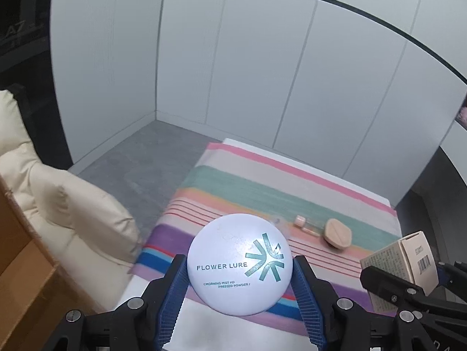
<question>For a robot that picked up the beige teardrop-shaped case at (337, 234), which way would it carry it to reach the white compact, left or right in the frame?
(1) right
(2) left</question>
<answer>(2)</answer>
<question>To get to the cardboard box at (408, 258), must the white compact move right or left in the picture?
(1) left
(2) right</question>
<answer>(2)</answer>
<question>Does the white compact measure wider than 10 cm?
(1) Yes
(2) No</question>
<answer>(2)</answer>
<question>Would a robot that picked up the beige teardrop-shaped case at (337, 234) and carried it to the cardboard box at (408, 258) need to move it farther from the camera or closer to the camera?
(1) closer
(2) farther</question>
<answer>(1)</answer>
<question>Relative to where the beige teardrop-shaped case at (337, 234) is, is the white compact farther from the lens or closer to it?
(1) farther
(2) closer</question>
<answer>(2)</answer>
